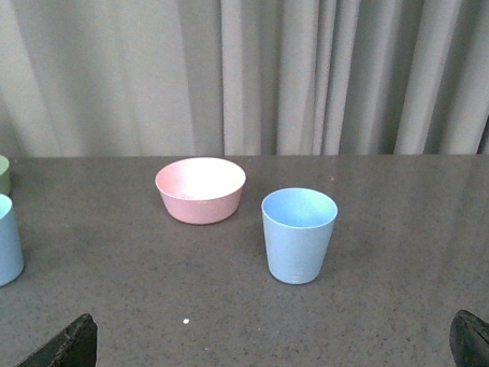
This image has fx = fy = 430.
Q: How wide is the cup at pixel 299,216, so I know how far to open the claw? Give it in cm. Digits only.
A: 6.6
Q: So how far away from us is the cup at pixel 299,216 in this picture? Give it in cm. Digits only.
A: 47.7
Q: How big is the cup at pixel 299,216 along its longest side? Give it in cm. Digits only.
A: 10.3
